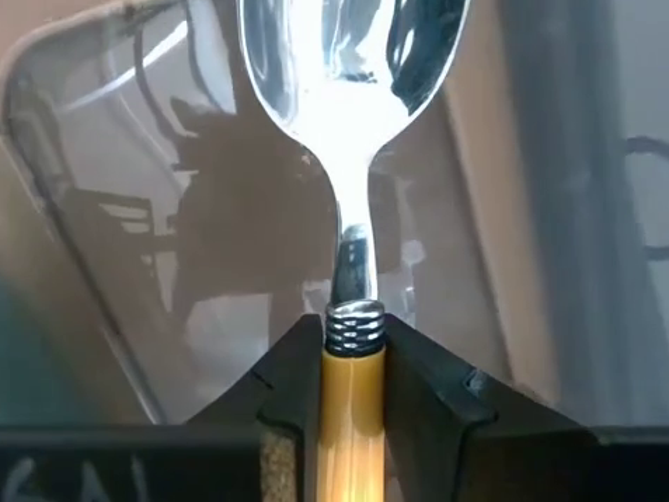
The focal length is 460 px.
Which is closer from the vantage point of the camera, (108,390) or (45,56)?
(45,56)

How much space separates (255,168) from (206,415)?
86 mm

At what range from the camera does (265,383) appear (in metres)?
0.069

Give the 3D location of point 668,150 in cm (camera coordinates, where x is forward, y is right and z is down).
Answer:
(16.3, 11.3, -3.4)

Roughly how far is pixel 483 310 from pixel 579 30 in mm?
92

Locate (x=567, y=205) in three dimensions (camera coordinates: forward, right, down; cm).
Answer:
(15.6, 7.6, -1.5)

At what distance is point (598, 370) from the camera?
17.8 centimetres

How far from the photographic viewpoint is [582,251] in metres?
0.162

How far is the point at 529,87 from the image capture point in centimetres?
14.2

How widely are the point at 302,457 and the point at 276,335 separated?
0.085 m

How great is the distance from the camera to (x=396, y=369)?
8.5cm

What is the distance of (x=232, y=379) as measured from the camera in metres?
0.145

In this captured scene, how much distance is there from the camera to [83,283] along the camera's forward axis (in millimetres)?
129

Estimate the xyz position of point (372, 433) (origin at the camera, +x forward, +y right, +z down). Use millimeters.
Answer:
(86, 7, 34)

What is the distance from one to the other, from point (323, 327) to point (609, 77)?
0.412ft

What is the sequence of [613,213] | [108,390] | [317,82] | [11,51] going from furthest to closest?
[613,213] → [108,390] → [11,51] → [317,82]

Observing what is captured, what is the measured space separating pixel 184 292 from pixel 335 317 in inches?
2.68

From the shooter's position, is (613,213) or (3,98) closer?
(3,98)

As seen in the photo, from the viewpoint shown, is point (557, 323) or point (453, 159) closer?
point (453, 159)

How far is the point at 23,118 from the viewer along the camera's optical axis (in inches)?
4.55

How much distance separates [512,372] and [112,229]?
14.4cm

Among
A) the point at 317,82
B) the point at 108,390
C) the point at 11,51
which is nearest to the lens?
the point at 317,82

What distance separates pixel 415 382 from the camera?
0.076 meters
